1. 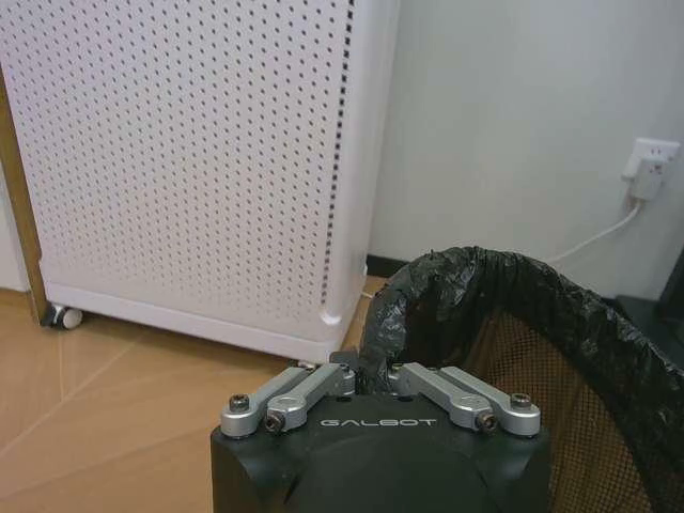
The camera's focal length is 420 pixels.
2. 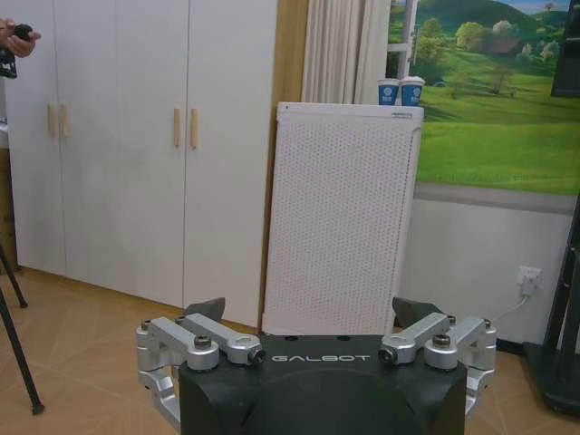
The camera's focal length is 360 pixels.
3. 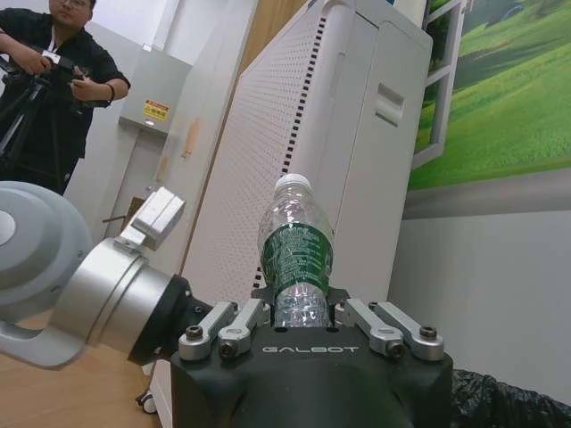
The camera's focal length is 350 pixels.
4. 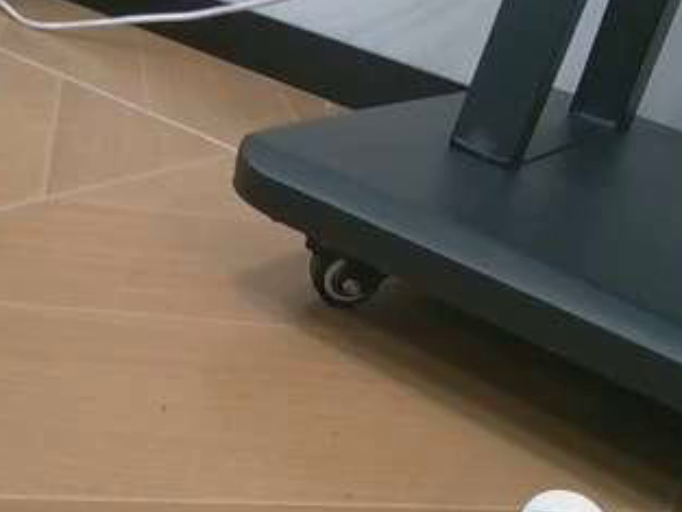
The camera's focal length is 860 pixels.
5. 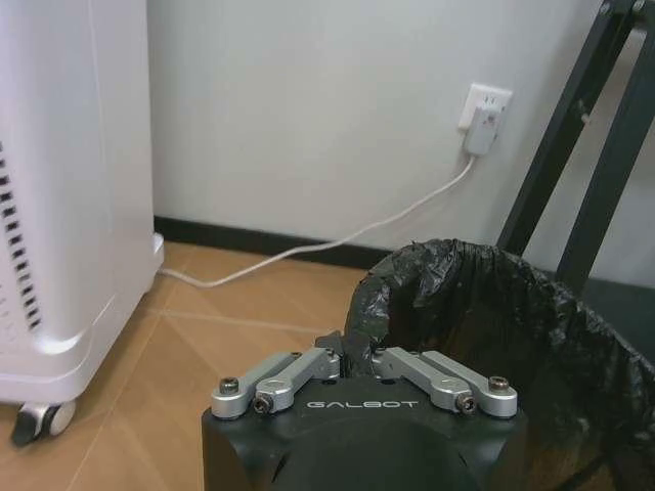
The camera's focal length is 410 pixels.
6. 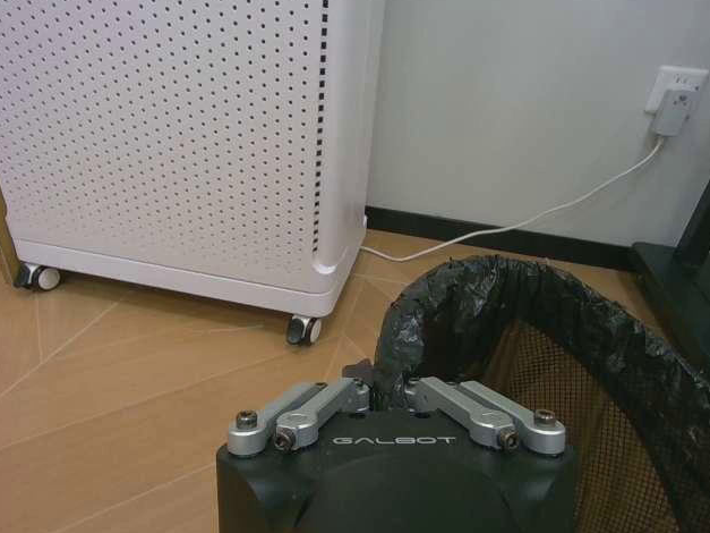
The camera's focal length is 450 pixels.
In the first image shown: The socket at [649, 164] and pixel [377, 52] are 67 centimeters apart.
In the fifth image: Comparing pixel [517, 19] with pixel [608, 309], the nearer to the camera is pixel [517, 19].
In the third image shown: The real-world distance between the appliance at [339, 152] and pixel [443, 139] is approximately 46 centimeters.
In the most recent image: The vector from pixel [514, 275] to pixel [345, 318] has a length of 56 centimeters.
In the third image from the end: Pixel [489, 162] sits 50 centimeters from the camera.
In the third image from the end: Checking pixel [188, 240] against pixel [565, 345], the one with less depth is pixel [565, 345].
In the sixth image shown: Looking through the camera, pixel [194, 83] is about 56 centimeters away.
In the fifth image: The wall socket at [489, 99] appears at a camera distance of 75 centimeters.
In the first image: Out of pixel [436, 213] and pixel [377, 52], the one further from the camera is pixel [436, 213].
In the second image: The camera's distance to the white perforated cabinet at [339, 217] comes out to 142 centimeters.
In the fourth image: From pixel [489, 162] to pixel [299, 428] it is 21 centimeters.
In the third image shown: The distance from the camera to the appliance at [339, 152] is 66 centimeters.
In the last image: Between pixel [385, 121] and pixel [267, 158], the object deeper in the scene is pixel [385, 121].
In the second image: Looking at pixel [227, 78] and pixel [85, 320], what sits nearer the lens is pixel [227, 78].
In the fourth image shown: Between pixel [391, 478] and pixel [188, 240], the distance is 23 centimeters.
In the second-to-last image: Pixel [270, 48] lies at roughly 71 centimeters from the camera.
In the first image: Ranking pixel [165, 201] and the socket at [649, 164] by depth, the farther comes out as the socket at [649, 164].
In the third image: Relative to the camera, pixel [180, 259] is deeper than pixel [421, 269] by 19 centimeters.
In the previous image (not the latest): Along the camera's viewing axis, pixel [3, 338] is 40 centimeters out.
